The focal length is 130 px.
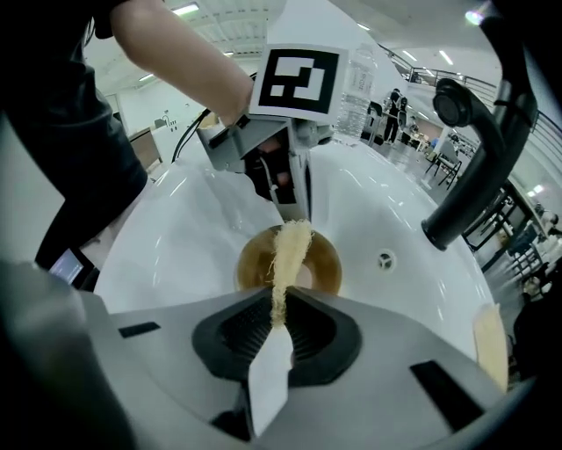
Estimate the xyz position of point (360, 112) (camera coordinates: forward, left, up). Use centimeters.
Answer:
(18.8, -14.9, 20.6)

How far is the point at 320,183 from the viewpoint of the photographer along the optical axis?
0.765 feet

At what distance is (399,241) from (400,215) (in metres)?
0.037

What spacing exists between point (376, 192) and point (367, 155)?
0.123 m

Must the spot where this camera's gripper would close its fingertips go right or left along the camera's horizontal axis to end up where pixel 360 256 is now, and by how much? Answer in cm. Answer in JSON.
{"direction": "right", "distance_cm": 10.6}

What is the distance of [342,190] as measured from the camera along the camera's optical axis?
20.7 centimetres

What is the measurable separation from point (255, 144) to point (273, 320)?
0.144 metres

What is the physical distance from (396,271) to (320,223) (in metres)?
0.143

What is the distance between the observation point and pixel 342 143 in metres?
0.263

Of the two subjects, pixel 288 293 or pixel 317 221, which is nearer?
pixel 288 293

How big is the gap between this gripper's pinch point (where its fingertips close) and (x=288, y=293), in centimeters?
1.8

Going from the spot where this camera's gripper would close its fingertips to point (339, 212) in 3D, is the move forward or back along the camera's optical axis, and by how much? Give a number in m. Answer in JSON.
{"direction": "forward", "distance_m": 0.103}

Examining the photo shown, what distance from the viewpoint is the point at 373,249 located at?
0.138 meters

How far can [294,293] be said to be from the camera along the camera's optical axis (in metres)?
0.090

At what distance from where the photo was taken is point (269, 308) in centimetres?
9.3

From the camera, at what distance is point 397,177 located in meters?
0.178

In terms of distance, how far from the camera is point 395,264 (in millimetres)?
108

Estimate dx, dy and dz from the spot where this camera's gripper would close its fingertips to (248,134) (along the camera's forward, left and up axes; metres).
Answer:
(-0.014, 0.020, 0.121)

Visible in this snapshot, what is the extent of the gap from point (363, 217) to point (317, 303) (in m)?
0.143

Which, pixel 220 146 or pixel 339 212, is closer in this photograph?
pixel 220 146

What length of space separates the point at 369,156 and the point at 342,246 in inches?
8.00

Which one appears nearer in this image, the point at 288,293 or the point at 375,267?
the point at 288,293

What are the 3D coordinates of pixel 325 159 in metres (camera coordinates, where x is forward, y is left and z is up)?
(0.233, -0.082, 0.116)

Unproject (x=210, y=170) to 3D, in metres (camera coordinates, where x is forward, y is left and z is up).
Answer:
(0.196, 0.119, 0.082)

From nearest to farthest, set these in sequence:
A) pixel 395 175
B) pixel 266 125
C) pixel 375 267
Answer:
1. pixel 266 125
2. pixel 375 267
3. pixel 395 175

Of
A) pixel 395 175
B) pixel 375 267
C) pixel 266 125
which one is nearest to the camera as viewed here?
pixel 266 125

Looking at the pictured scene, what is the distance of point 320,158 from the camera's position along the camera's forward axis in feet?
0.770
